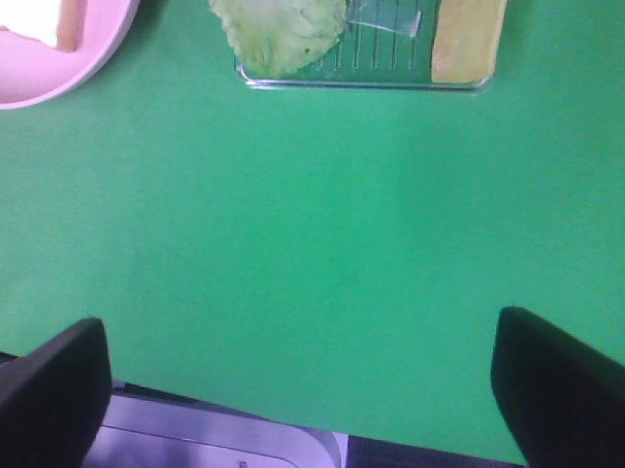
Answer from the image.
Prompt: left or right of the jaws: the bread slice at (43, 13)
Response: Hmm, left.

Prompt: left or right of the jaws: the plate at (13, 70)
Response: Hmm, left.

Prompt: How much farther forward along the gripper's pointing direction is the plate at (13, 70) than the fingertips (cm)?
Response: Looks like 26cm.

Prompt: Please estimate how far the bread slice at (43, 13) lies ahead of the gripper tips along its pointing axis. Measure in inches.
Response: Something like 10in.

